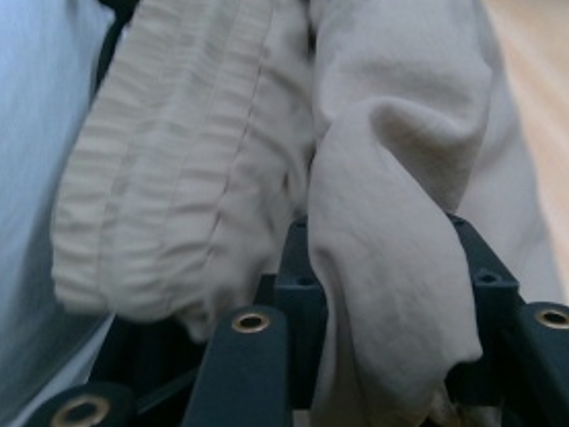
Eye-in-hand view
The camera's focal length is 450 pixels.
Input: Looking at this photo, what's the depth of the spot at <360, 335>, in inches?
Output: The distance from the camera to the spot at <360, 335> is 2.9 inches.
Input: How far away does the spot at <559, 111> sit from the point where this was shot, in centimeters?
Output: The spot at <559, 111> sits 26.1 centimeters from the camera.
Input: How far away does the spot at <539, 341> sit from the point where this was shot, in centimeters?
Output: In this image, the depth of the spot at <539, 341> is roughly 6.0 centimeters.
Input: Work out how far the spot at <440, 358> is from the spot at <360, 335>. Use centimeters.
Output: Measured in 3D, the distance from the spot at <440, 358> to the spot at <360, 335> is 1.3 centimeters.
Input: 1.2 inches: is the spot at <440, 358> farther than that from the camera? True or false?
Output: True
